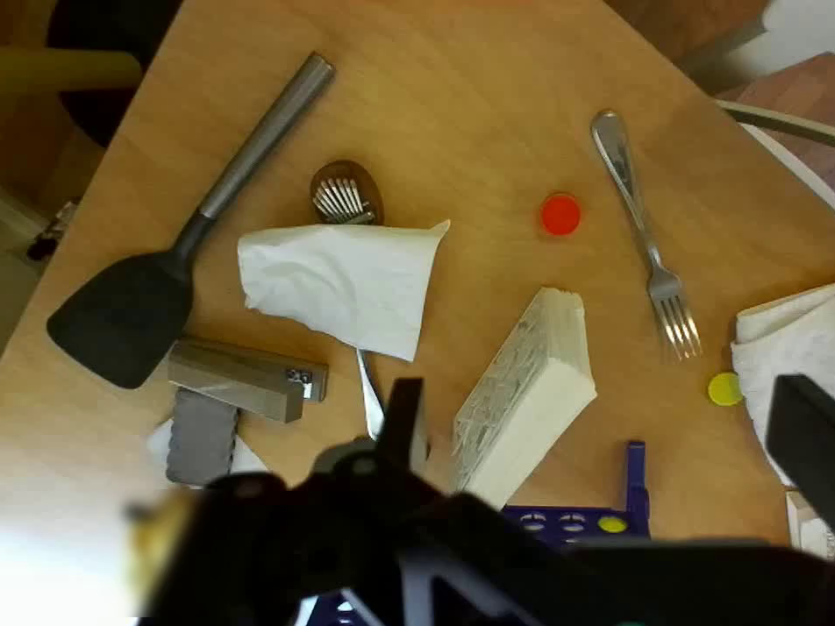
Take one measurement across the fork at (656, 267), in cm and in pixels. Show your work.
Actual span ~ 22.0 cm
Edge pixels: (602, 112), (688, 357)
Span in the image = sqrt((688 - 602)**2 + (357 - 112)**2) = 260 px
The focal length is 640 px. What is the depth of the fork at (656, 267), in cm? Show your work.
Distance = focal length * actual span / span in the image = 640 * 22.0 / 260 = 54.2 cm
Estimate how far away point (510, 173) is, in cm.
51.9
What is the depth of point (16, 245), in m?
1.307
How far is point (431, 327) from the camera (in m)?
0.574
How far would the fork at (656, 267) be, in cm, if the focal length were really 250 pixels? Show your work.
Distance = focal length * actual span / span in the image = 250 * 22.0 / 260 = 21.2 cm
